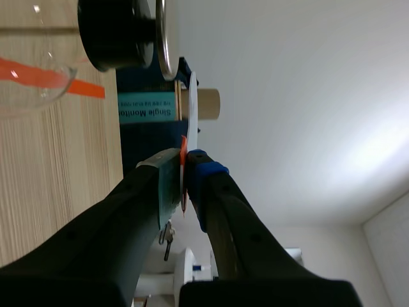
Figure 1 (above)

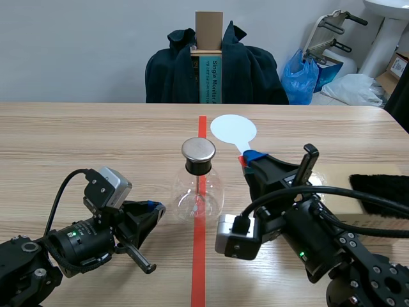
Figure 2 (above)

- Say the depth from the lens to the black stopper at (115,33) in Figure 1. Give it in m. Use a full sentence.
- From the lens, the black stopper at (115,33) in Figure 1 is about 0.111 m away.
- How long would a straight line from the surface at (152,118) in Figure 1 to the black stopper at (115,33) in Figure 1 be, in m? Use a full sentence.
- The real-world distance between the surface at (152,118) in Figure 1 and the black stopper at (115,33) in Figure 1 is approximately 0.464 m.
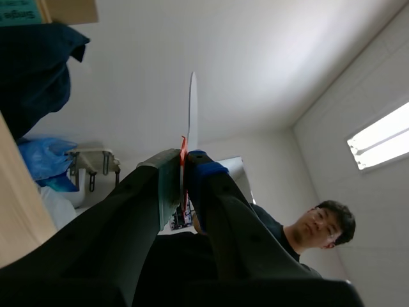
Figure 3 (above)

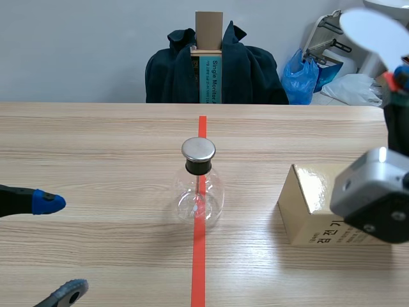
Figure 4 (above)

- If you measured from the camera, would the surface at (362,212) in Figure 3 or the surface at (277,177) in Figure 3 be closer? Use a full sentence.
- Weighing the surface at (362,212) in Figure 3 against the surface at (277,177) in Figure 3 for camera distance, the nearer is the surface at (362,212) in Figure 3.
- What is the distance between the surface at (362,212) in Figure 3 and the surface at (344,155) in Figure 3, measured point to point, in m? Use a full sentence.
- Taking depth into account, the surface at (362,212) in Figure 3 and the surface at (344,155) in Figure 3 are 0.469 m apart.
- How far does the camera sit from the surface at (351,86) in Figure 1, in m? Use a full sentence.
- Seen from the camera, the surface at (351,86) in Figure 1 lies at a depth of 1.062 m.
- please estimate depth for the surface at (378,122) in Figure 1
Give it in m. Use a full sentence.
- The camera sees the surface at (378,122) in Figure 1 at a depth of 1.239 m.
